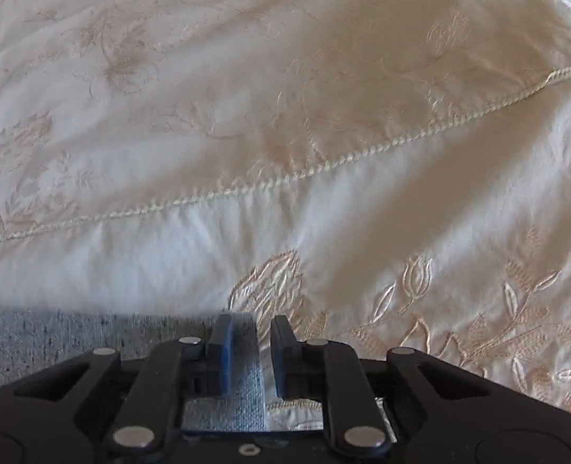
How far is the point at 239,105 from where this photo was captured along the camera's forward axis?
0.745ft

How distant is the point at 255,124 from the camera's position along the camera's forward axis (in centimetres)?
21.8

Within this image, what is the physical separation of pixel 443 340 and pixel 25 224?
8.08 inches

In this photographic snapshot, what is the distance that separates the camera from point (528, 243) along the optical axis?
0.495 feet

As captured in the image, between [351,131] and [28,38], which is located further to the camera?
[28,38]

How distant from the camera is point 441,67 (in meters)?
0.205

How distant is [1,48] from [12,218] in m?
0.200

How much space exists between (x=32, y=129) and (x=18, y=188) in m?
0.048

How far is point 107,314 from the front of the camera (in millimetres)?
151

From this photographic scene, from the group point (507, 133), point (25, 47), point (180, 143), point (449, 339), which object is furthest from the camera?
point (25, 47)

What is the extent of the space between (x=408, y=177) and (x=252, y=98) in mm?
110

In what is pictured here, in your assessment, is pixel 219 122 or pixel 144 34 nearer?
pixel 219 122

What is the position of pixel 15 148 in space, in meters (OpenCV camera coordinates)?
(-0.167, -0.052, 0.199)

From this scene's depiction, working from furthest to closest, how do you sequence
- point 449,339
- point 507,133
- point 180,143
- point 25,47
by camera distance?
1. point 25,47
2. point 180,143
3. point 507,133
4. point 449,339

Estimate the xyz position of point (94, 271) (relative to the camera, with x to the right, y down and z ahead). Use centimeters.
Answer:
(-8.5, 1.8, 16.1)

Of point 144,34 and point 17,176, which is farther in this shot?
point 144,34

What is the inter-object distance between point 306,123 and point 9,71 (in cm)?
23.7

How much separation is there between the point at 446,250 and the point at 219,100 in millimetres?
157

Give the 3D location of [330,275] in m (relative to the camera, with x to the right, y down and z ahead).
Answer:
(0.018, 0.017, 0.157)

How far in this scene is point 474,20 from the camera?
0.218 metres

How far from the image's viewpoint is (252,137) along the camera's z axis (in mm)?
212

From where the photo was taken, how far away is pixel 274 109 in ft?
0.731

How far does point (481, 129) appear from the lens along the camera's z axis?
17.4cm
